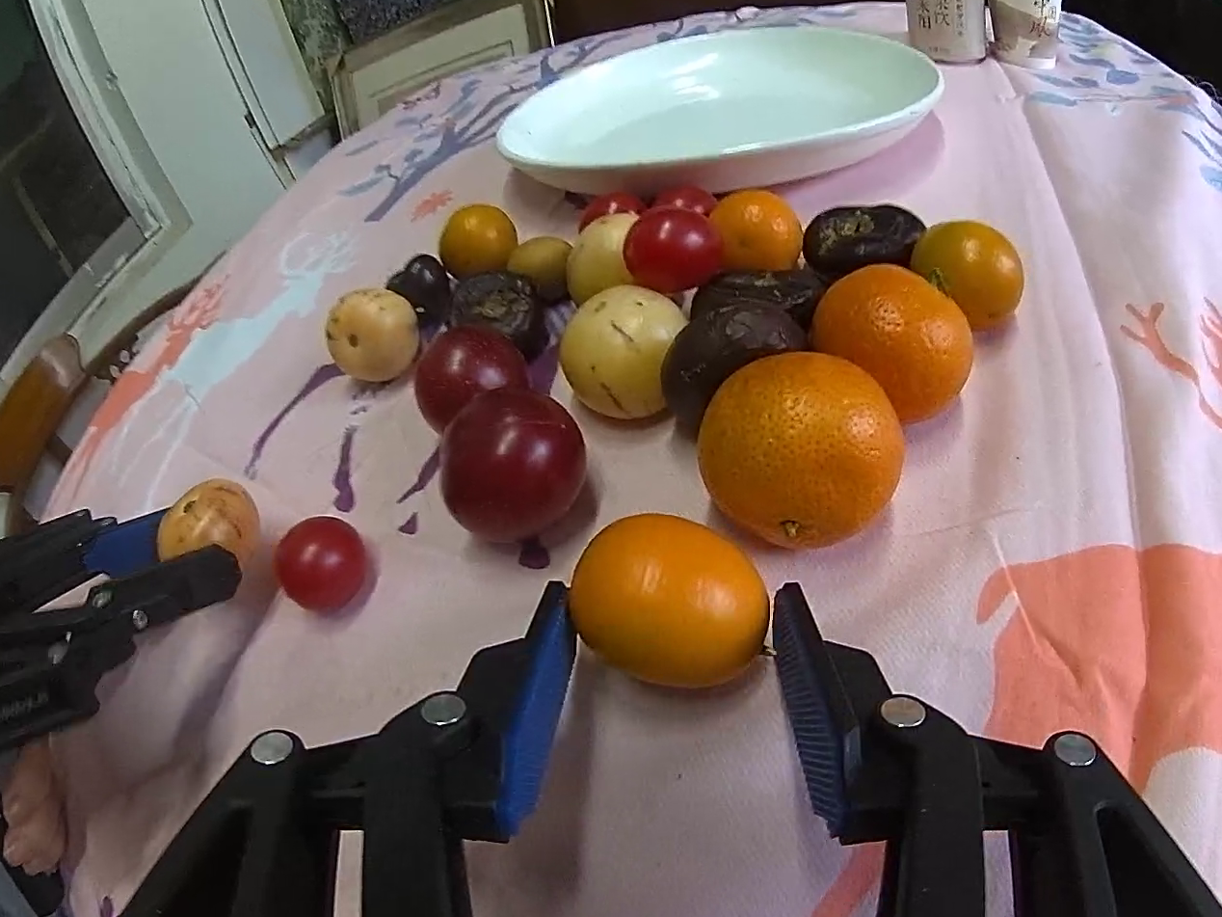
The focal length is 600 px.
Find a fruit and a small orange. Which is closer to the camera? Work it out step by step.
Fruit: at (208, 520), depth ≈ 14.5 cm
Small orange: at (671, 599), depth ≈ 10.9 cm
Comparison: 10.9 < 14.5
Answer: small orange
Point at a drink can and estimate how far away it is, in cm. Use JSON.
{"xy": [943, 18], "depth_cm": 32.8}
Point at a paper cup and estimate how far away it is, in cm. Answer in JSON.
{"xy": [1025, 13], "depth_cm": 30.2}
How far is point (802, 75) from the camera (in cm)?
33.9
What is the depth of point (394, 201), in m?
0.370
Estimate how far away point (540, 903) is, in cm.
9.8
